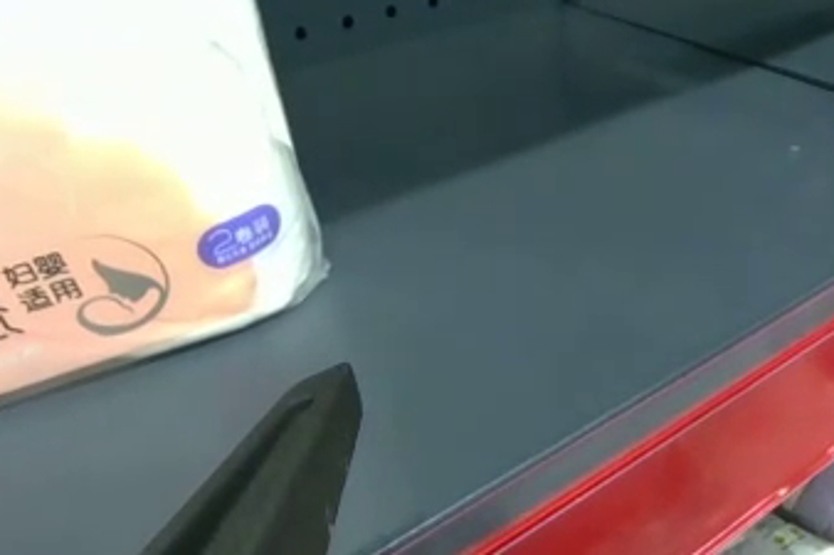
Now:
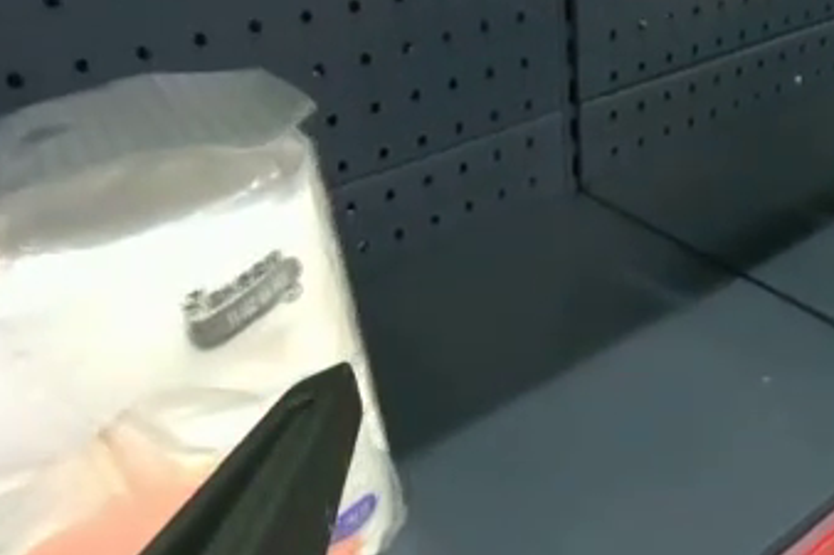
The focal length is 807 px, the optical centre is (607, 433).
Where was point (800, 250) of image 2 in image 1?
[828, 43]
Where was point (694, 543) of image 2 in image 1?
[709, 293]
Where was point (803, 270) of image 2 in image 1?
[832, 58]
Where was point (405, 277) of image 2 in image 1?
[355, 73]
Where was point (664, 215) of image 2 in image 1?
[665, 20]
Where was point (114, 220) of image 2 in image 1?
out of view
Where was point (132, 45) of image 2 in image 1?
out of view
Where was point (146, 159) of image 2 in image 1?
out of view
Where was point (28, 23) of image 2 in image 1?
out of view
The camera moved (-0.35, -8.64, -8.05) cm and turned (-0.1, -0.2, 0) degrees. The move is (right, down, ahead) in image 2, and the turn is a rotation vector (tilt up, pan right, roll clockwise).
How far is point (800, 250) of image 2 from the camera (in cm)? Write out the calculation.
Match in image 1: (828, 43)
Lens distortion: small
Without the rotation = (828, 43) rotated by (0.1, 0.2, 0) degrees = (831, 41)
Shift in y = 41 - 250 = -209 px
Pixels from centre = 41 - 433 = -392 px
Depth = (focal length * move down - pixels from centre * move ahead) / shift = (807 * (-8.64) - (-392) * (-8.05)) / (-209) = (-6972.48 - 3155.6) / (-209) = -10128.08 / (-209) = 48.5 cm
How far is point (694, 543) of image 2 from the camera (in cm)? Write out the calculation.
Match in image 1: (709, 293)
Lens distortion: small
Without the rotation = (709, 293) rotated by (0.1, 0.2, 0) degrees = (712, 291)
Shift in y = 291 - 543 = -252 px
Pixels from centre = 291 - 433 = -142 px
Depth = (focal length * move down - pixels from centre * move ahead) / shift = (807 * (-8.64) - (-142) * (-8.05)) / (-252) = (-6972.48 - 1143.1) / (-252) = -8115.58 / (-252) = 32.2 cm
